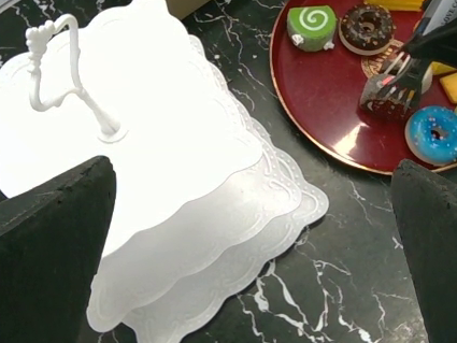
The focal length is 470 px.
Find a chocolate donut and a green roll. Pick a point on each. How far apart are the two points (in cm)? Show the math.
Chocolate donut: at (367, 27), depth ≈ 58.2 cm
Green roll: at (312, 26), depth ≈ 57.5 cm
Gap across the image ≈ 6.9 cm
Depth gap = 58.2 - 57.5 = 0.7 cm
Distance = √(gap across the image² + depth gap²) = √(6.9² + 0.7²) = 6.9 cm
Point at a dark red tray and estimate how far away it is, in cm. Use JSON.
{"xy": [328, 83], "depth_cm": 58.0}
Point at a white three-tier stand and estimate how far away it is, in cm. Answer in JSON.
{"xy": [134, 126], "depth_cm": 29.8}
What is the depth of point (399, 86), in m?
0.503
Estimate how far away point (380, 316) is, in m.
0.482
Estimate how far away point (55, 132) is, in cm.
29.1
